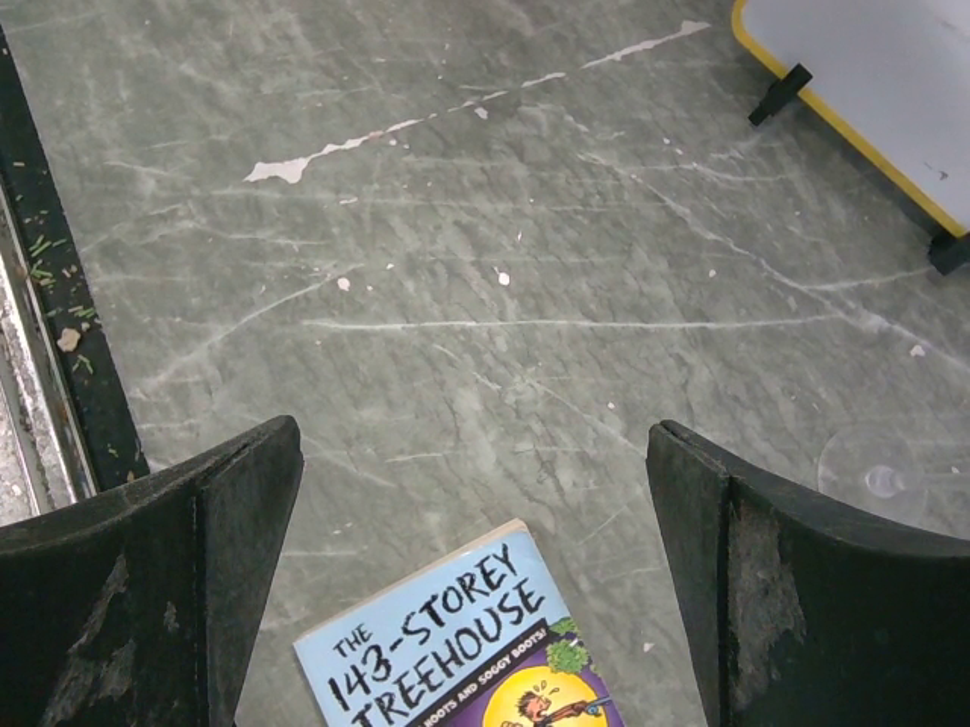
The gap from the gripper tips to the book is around 19.3 centimeters.
